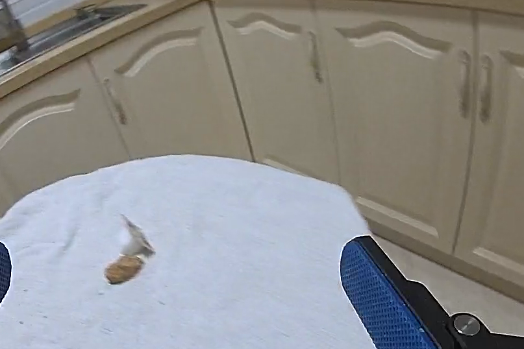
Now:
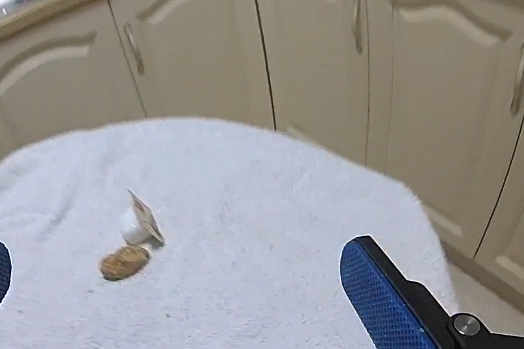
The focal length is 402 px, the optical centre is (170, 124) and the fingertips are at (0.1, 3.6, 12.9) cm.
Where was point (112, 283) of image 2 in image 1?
[115, 286]
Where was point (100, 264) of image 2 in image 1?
[105, 273]
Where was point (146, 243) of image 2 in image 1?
[140, 253]
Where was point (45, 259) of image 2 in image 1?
[60, 275]
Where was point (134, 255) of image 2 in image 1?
[131, 262]
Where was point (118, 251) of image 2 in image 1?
[118, 260]
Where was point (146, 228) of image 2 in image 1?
[138, 241]
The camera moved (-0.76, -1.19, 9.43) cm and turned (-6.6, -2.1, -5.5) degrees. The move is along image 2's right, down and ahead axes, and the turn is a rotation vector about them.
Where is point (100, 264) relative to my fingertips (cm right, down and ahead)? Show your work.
Same point in image 1: (105, 273)
Lens distortion: small
Without the rotation = (105, 273) rotated by (6.6, 2.1, 5.5) degrees = (111, 216)
Disparity in y = 216 − 264 = -48 px
Pixels from centre = 216 − 124 = 92 px
Depth = (focal length × move down − pixels from centre × move ahead) / disparity = (402 × (-1.19) − 92 × 9.43) / (-48) = (-478.38 − 867.56) / (-48) = -1345.94 / (-48) = 28.0 cm
Right of the camera ≈ -5.2 cm
Down from the camera ≈ 10.4 cm
From the fingertips = (right, down, depth) − fingertips = (-5.2, 10.4, 28.0) − (0.1, 3.6, 12.9) = (-5.3, 6.8, 15.1) cm
Is that point where the fingertips would close? no
